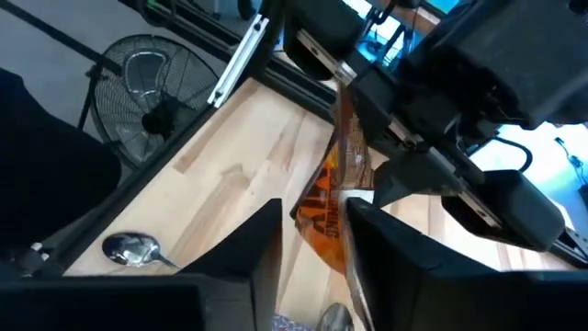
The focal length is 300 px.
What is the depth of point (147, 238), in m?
0.28
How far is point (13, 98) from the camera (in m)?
0.51
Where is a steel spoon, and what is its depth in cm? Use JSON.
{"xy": [131, 248], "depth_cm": 27.2}
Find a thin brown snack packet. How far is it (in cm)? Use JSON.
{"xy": [344, 174], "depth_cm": 12.7}
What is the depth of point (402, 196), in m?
0.17
